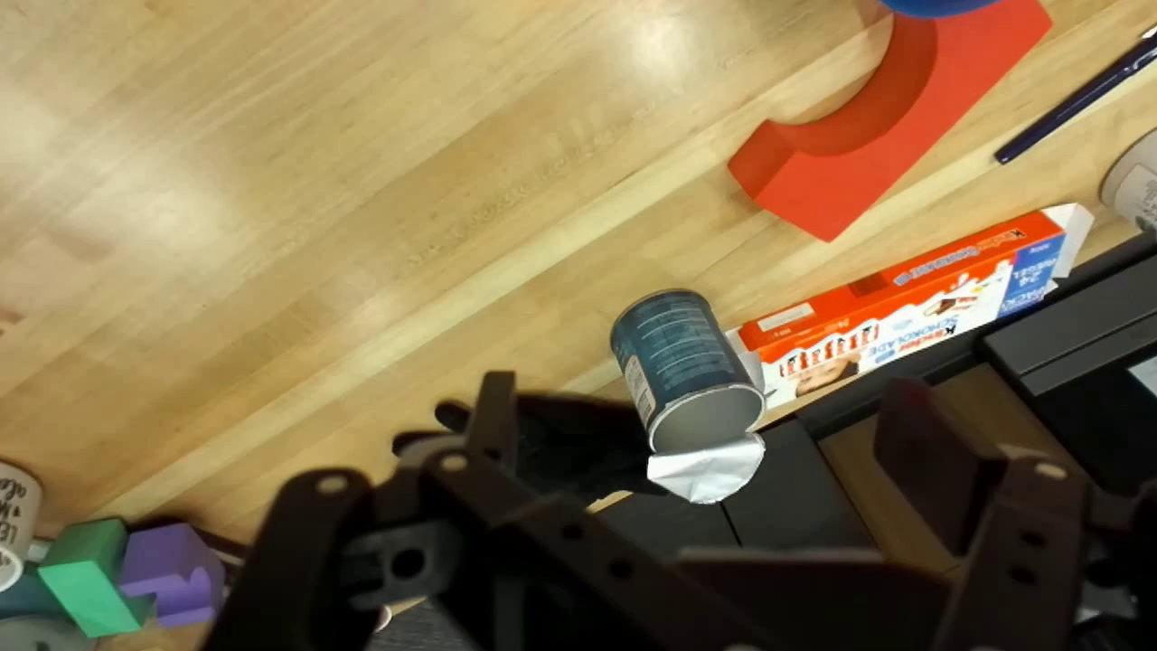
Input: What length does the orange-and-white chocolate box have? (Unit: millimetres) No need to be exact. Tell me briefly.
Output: About 258 millimetres.
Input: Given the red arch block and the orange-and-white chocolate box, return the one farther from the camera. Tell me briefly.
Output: The orange-and-white chocolate box is the more distant one.
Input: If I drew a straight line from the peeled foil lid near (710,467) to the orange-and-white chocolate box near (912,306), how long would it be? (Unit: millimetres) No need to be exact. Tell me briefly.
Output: Roughly 198 millimetres.
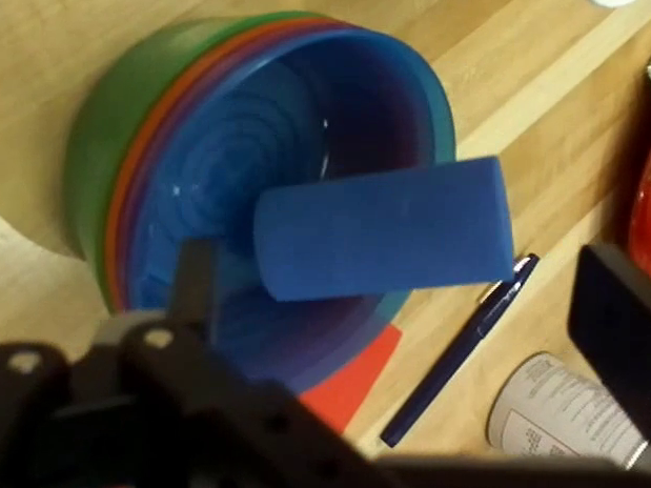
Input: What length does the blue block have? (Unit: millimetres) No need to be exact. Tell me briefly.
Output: About 79 millimetres.
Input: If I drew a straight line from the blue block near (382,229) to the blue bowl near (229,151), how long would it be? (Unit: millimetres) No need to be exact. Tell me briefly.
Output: Roughly 57 millimetres.
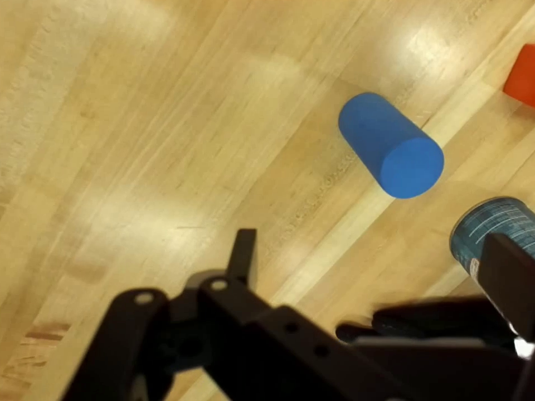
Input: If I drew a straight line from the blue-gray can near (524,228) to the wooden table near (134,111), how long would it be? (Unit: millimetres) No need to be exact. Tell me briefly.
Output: Roughly 289 millimetres.
